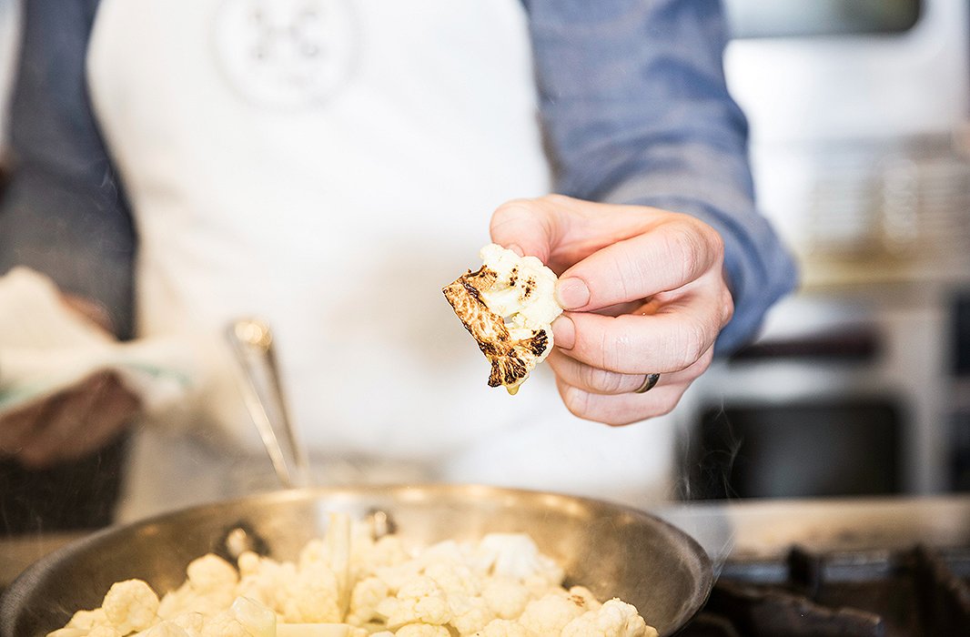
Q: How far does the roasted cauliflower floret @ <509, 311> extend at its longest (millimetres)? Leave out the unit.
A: 52
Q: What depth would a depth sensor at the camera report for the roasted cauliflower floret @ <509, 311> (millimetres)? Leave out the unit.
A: 493
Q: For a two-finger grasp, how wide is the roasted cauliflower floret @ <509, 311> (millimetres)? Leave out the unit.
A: 34
